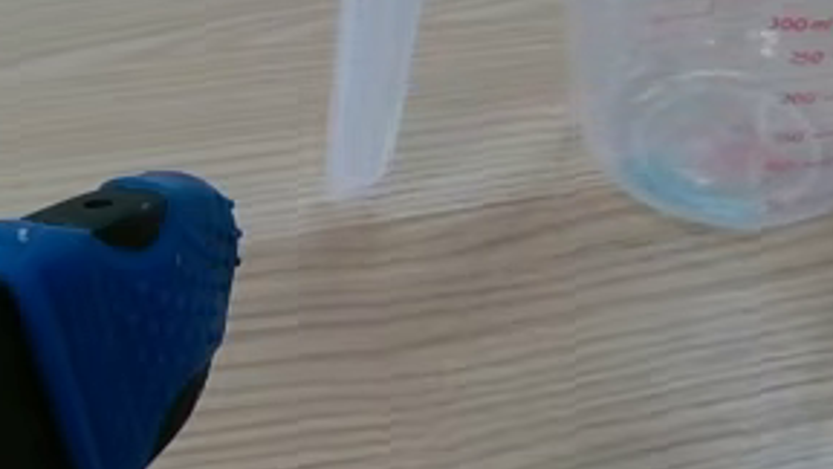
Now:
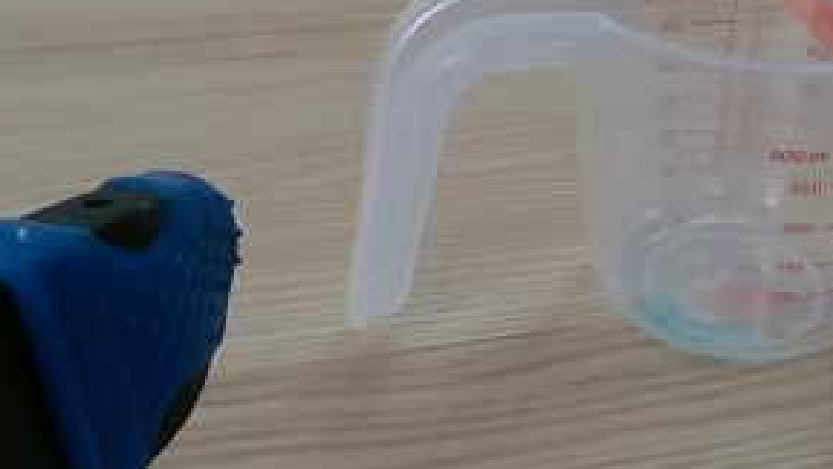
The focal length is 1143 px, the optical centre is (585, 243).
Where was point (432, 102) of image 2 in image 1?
out of view
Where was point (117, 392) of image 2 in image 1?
on the gripper
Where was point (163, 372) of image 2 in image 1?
on the gripper
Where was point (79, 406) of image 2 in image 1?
on the gripper
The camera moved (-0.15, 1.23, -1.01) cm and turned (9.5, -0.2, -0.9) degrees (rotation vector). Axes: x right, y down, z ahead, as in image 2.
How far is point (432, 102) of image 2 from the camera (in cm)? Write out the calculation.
Same point in image 1: out of view, so can't triangulate
Depth ≈ 23.7 cm
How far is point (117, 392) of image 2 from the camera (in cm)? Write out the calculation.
Same point in image 1: it moves with the camera, so can't triangulate
Depth ≈ 9.3 cm
